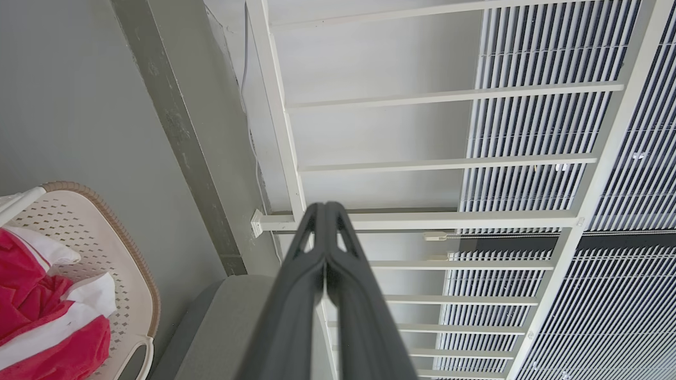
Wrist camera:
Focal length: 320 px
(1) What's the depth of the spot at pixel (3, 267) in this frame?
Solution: 30.6 cm, roughly.
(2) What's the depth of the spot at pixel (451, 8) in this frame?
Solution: 63.1 cm, roughly.
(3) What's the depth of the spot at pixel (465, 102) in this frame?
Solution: 96.4 cm, roughly.
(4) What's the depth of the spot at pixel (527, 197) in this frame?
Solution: 92.5 cm, roughly.
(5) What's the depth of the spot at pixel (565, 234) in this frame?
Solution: 95.4 cm, roughly.
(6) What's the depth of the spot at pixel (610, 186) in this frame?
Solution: 94.4 cm, roughly.
